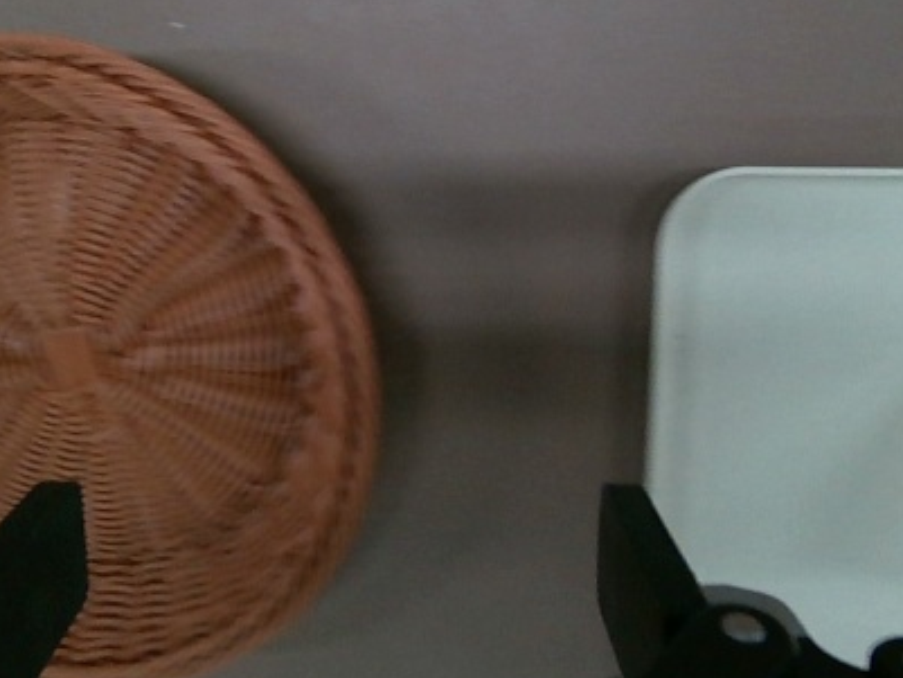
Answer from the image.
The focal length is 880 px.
Q1. My fingers vs the tray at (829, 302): how far apart, left to right (inches)? Tell me briefly.
A1. 7.5 inches right, more or less.

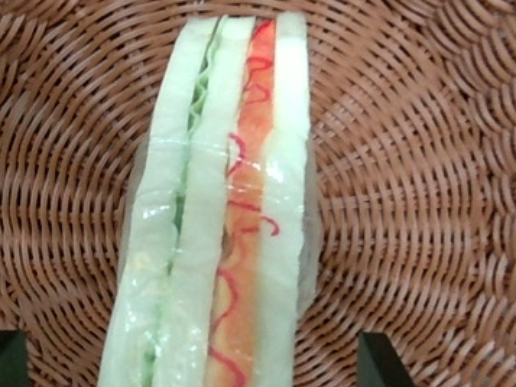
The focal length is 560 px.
Q2. My fingers vs the round brown basket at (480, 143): how far apart, left to right (inches)? Tell me briefly.
A2. 4.5 inches right, more or less.

